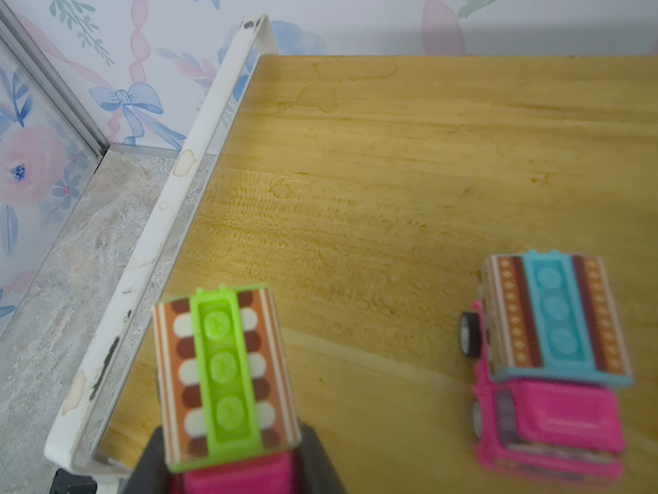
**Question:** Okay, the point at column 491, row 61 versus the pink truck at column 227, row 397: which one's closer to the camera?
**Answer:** the pink truck at column 227, row 397

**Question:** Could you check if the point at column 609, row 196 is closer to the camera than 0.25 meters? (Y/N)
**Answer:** Y

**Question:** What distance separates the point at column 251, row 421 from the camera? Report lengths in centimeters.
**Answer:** 7.3 centimeters

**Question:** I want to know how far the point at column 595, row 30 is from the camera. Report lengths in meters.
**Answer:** 0.400 meters

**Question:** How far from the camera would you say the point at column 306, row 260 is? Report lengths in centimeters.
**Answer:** 15.8 centimeters

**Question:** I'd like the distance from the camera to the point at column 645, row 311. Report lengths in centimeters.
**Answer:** 14.5 centimeters

